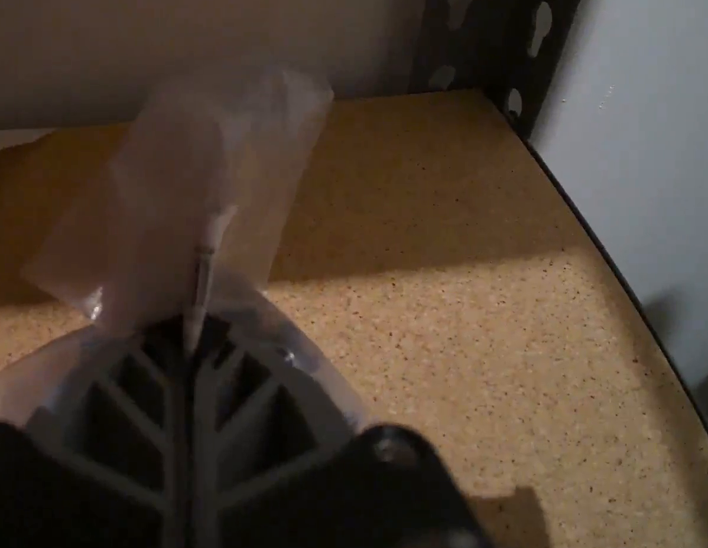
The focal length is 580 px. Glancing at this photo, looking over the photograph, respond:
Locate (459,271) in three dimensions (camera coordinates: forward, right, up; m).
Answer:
(0.187, 0.032, 0.000)

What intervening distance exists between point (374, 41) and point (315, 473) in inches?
7.82

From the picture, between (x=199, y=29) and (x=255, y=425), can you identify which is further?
(x=199, y=29)

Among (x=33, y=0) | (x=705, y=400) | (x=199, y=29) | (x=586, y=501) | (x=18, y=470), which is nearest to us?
(x=18, y=470)

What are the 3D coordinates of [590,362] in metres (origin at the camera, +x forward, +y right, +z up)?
(0.174, 0.065, -0.025)

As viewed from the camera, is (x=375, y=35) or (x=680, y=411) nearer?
(x=680, y=411)

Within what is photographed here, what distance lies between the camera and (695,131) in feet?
1.150

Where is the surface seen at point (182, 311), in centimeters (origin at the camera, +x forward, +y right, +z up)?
(11.9, -3.4, -0.9)

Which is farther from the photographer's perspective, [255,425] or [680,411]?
[680,411]

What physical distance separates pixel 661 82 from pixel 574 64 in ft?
0.200

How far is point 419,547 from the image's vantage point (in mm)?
70

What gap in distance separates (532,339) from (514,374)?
0.54 inches

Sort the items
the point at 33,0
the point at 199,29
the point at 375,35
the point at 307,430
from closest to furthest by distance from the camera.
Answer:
the point at 307,430
the point at 33,0
the point at 199,29
the point at 375,35

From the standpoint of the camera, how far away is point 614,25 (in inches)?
10.62

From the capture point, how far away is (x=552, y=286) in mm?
188

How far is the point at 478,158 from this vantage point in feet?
0.723

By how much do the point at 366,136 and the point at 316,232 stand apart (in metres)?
0.053

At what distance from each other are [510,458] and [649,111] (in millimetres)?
247

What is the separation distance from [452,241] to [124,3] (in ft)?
0.476

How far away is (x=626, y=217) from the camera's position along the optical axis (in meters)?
0.401

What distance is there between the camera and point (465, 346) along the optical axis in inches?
6.75

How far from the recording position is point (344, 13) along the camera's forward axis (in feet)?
0.729

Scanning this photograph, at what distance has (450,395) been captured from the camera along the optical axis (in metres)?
0.162
